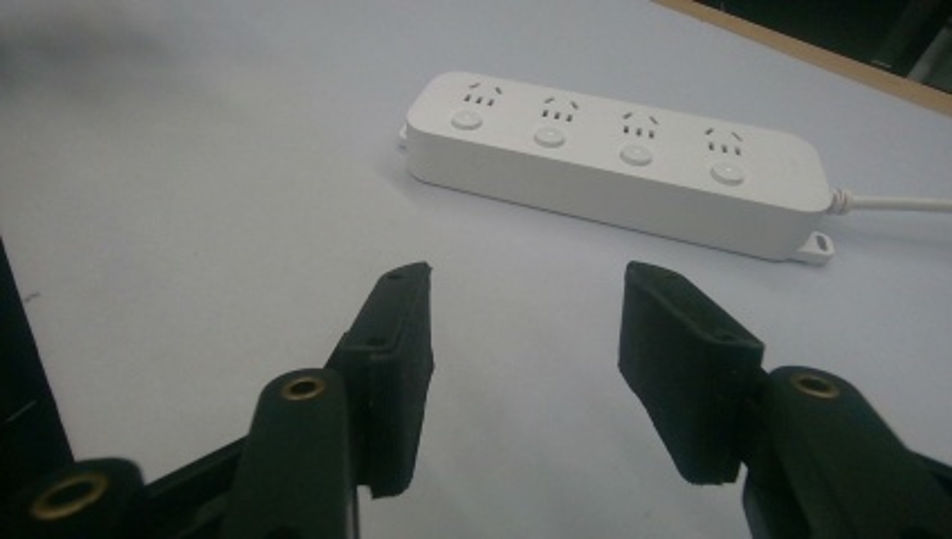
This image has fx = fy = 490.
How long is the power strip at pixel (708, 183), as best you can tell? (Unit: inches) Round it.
8 in
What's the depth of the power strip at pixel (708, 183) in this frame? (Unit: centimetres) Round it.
22 cm
